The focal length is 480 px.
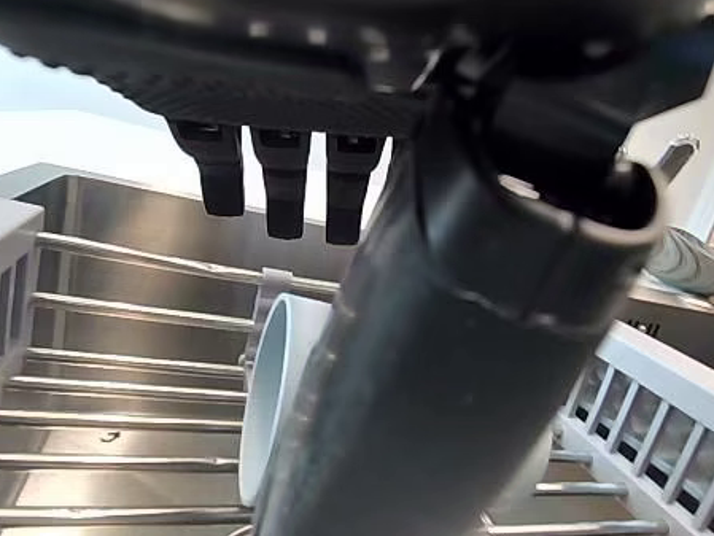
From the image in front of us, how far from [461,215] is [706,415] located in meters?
0.253

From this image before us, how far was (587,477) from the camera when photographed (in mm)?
277

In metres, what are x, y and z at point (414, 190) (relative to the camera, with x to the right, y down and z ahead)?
(0.007, -0.009, 0.056)

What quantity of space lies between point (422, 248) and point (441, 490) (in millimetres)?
34

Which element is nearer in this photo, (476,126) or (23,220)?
(476,126)

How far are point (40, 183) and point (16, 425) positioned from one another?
167 millimetres

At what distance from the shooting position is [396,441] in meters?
0.062

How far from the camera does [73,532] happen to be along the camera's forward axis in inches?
7.34

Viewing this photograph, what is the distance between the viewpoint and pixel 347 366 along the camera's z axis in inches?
2.49

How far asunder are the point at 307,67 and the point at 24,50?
33 millimetres

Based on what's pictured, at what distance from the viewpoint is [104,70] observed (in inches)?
2.35

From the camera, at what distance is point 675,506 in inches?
9.19

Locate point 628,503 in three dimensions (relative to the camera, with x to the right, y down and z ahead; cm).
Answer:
(14.0, 12.1, 25.0)

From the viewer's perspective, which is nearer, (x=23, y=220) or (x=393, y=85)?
(x=393, y=85)

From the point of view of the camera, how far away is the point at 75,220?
13.79 inches

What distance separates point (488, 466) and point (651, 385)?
24.5 centimetres

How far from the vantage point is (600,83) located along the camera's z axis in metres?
0.052

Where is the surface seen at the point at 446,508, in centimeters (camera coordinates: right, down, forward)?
(1.2, 3.3, 6.7)

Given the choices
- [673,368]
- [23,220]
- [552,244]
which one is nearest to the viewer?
[552,244]

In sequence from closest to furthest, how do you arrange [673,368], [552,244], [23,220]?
[552,244] → [23,220] → [673,368]

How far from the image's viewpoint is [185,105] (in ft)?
0.253

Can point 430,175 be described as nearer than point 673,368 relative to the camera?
Yes
